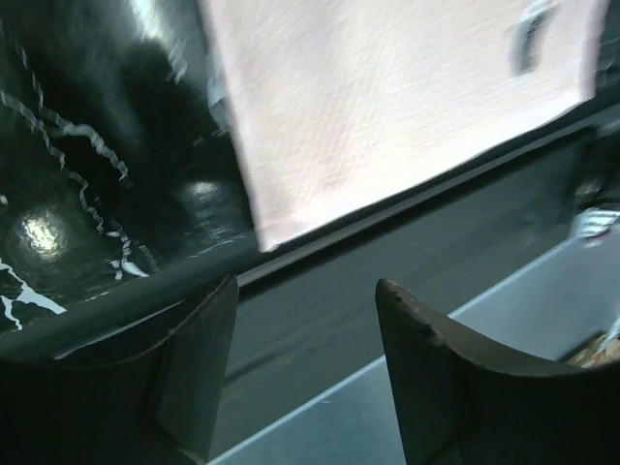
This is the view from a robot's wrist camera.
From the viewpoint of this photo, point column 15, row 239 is 5.3 inches away.
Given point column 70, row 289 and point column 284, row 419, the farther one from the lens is point column 284, row 419.
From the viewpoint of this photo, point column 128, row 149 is 5.5 inches away.
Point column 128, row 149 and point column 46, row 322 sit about 3.2 inches from each other.
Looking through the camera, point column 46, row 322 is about 6.1 inches away.
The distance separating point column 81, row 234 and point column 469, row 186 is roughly 9.2 inches.
